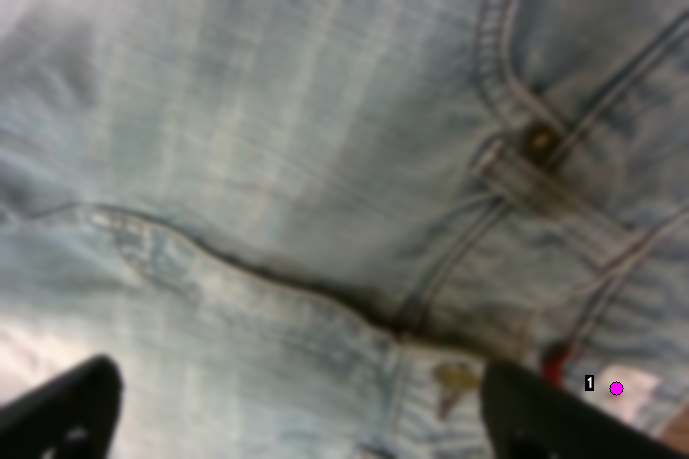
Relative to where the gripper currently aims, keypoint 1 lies 5 inches right and 2 inches down.
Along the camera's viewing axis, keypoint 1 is 6 inches out.
